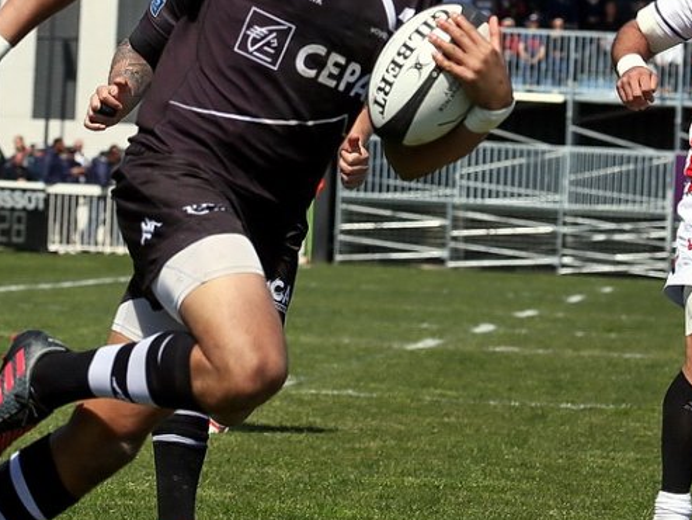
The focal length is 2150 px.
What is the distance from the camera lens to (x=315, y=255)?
35630mm

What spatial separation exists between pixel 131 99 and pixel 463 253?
29336 mm

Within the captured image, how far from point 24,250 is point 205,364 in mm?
30655

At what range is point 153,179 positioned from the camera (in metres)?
5.32

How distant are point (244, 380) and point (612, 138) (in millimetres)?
32119

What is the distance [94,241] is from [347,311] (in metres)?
15.8

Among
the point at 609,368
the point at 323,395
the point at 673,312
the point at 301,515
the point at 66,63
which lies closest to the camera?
the point at 301,515

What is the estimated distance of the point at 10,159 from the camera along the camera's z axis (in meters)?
38.7

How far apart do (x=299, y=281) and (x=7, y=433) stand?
2202cm

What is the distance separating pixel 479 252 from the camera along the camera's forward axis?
35.0 metres

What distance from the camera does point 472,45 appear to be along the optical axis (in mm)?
5141

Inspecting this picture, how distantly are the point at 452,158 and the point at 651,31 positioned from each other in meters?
2.68

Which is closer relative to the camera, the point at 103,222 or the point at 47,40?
the point at 103,222

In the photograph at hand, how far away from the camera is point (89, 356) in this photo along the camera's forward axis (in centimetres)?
500

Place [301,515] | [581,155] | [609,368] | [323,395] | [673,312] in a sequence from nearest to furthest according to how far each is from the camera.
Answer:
1. [301,515]
2. [323,395]
3. [609,368]
4. [673,312]
5. [581,155]

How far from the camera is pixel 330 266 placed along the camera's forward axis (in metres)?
33.9

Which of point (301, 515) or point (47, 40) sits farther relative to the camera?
point (47, 40)

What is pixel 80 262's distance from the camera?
104 ft

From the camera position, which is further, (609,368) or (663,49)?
(609,368)

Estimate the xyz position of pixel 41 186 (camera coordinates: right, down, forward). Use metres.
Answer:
(-4.98, -1.21, 35.61)

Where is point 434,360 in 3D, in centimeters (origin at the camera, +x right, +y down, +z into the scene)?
(63, 72, 1544)

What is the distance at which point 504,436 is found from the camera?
10734 millimetres

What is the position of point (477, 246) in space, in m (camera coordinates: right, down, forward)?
(2.14, -0.21, 34.82)
